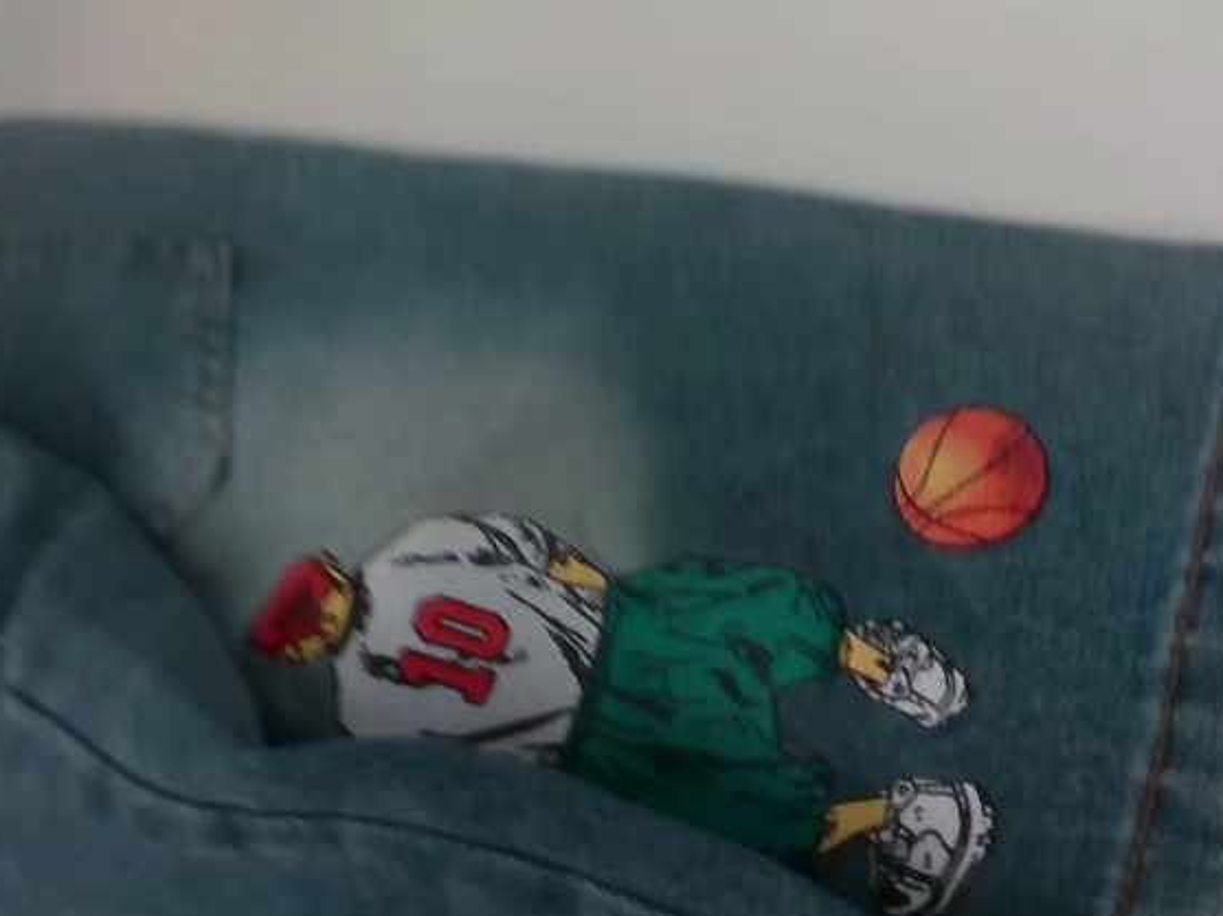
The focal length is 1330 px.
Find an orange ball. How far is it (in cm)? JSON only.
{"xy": [973, 475], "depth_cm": 24.5}
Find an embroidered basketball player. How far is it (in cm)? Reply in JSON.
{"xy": [607, 684], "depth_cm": 26.9}
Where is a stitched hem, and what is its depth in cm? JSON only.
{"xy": [1199, 662], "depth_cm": 21.9}
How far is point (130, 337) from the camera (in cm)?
37.1
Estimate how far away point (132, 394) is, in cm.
36.3
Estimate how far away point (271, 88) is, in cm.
38.3
